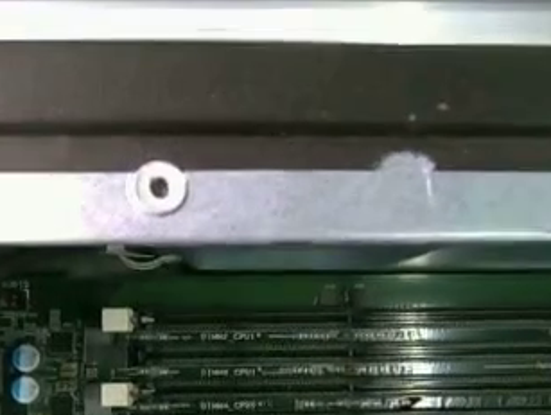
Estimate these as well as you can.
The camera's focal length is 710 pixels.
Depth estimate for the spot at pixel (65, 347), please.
203 mm.

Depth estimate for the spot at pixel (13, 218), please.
62 mm.

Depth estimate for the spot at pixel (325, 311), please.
218 mm.

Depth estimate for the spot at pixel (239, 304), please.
214 mm.

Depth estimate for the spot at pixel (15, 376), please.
198 mm.

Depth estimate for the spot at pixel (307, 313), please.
217 mm.

